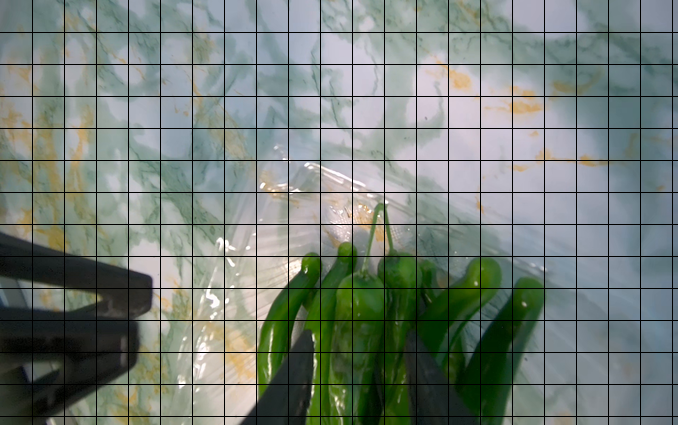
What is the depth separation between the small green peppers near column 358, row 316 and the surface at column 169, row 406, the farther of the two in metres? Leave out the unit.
0.070
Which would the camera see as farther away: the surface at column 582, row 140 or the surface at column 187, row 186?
surface at column 187, row 186
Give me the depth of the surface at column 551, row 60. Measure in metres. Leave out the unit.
0.112
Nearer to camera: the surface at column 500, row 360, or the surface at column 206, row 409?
surface at column 500, row 360
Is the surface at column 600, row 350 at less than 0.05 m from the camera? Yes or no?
No.
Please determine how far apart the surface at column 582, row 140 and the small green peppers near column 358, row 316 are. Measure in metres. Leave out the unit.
0.127
